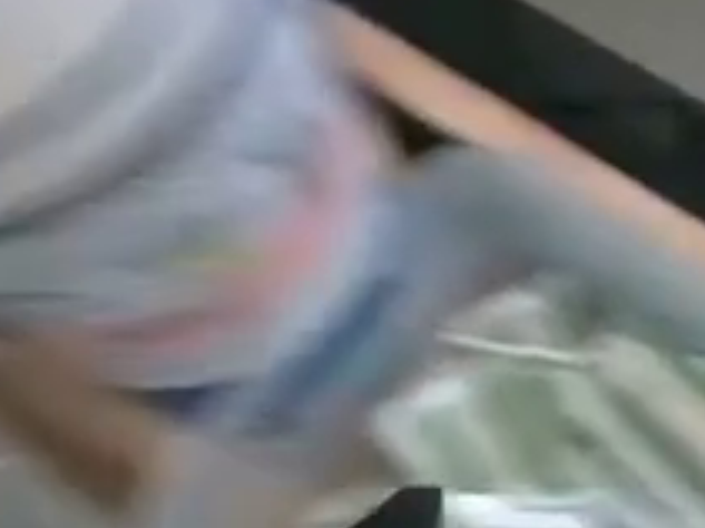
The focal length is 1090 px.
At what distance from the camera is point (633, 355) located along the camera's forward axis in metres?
0.289

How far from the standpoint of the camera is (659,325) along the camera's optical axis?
0.924 feet

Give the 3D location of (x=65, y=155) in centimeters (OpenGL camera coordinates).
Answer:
(-4.8, 1.8, -19.5)

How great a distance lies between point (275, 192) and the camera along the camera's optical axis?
238 millimetres

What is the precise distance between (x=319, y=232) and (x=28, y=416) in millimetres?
168

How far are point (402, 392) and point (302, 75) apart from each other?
4.30 inches

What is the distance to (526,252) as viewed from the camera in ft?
1.004

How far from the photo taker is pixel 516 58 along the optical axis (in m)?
0.759

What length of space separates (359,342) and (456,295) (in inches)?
1.36

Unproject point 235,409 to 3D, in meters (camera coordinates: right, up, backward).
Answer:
(-0.028, -0.036, -0.271)

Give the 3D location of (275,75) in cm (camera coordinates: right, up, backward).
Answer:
(-1.5, 3.8, -22.8)

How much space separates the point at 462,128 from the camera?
35.3 centimetres

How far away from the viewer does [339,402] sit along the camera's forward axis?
304 mm

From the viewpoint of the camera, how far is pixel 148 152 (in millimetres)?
205

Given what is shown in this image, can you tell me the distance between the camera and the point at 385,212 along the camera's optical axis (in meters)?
0.276
